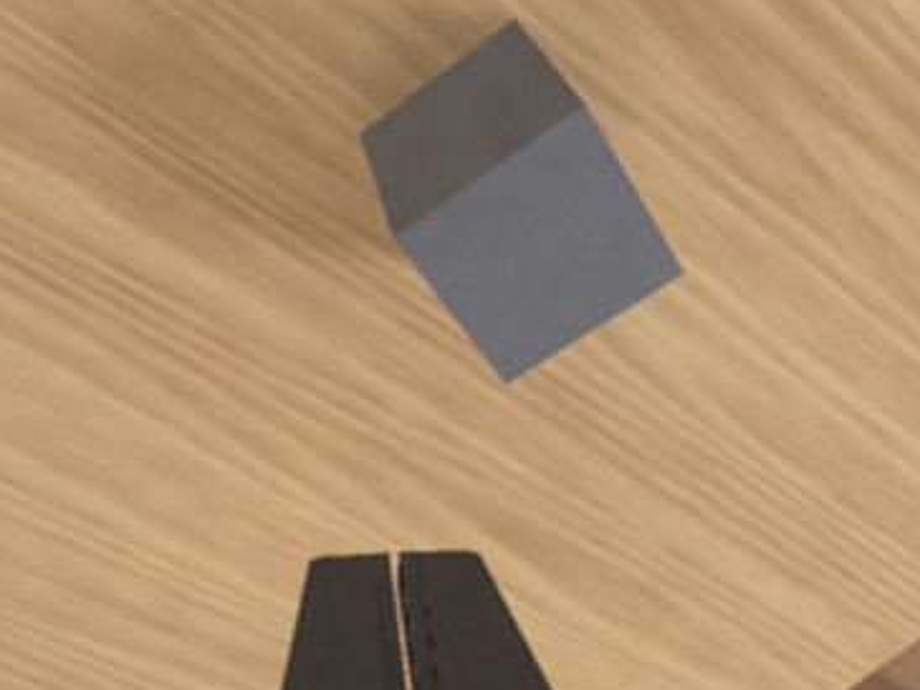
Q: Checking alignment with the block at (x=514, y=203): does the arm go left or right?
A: right
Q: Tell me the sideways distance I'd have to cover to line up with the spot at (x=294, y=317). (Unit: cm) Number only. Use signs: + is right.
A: -0.9
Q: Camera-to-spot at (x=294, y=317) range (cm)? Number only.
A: 28.4
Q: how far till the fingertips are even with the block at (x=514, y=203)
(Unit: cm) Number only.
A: 10.3
